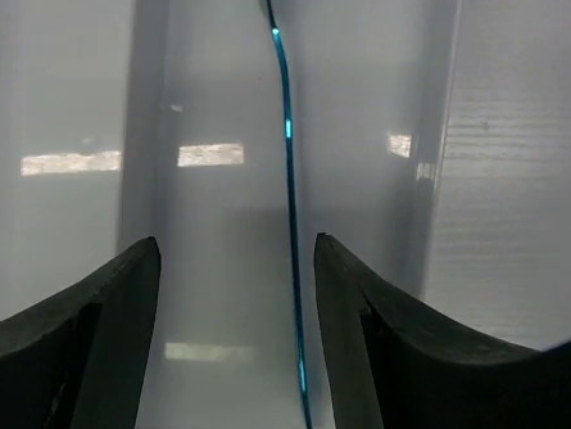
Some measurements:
What distance is the spot at (562, 267) from the camera at?
Estimated at 19.4 cm.
How far back from the lens is the spot at (5, 346)?
Its depth is about 7.2 cm.
Give me the range from the camera to the spot at (202, 393).
Roughly 21.3 cm.
Tell me the distance from the camera to the spot at (63, 26).
The spot at (63, 26) sits about 20.1 cm away.
Estimate how far from the lens the spot at (37, 194) is.
Approximately 21.2 cm.
